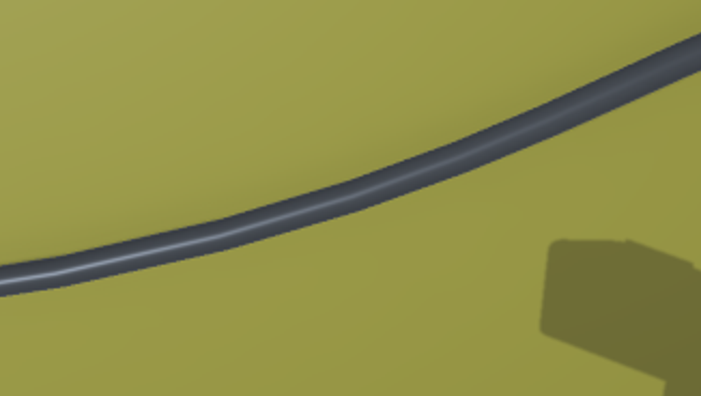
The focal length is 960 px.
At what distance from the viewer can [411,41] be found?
164 millimetres

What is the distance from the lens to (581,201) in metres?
0.18

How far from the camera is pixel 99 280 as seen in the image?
0.19 m

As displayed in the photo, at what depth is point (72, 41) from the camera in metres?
0.17

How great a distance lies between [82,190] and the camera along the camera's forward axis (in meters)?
0.18
